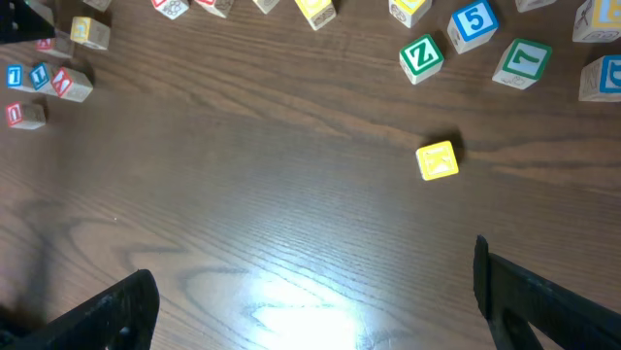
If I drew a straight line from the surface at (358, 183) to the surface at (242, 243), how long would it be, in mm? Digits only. 156
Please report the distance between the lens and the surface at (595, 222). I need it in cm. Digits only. 27.8
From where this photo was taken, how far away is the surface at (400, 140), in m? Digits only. 0.324
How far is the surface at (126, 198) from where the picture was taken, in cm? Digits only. 42.3
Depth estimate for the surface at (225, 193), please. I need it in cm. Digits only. 38.1
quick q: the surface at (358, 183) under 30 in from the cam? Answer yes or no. Yes.
